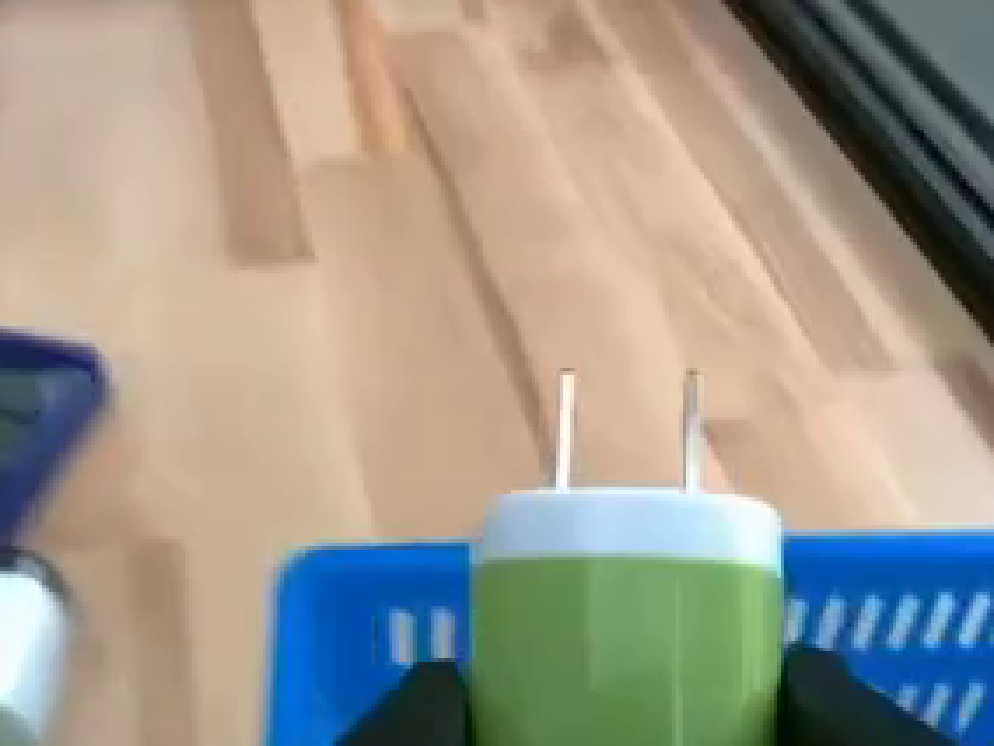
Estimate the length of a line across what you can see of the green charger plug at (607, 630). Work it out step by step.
True size ≈ 2.7 cm
Opposite edges: (475, 627), (779, 636)
Apparent size = √((779 − 475)² + (636 − 627)²) = 304 px
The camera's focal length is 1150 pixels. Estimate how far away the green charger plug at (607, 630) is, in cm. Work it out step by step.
Distance = focal length × true size ÷ apparent size = 1150 × 2.7 ÷ 304 = 10.2 cm
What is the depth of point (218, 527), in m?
0.265
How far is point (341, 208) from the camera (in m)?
0.349
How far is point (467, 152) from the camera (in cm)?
37.3
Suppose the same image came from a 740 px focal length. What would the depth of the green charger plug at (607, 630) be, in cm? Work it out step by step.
Distance = focal length × true size ÷ apparent size = 740 × 2.7 ÷ 304 = 6.6 cm
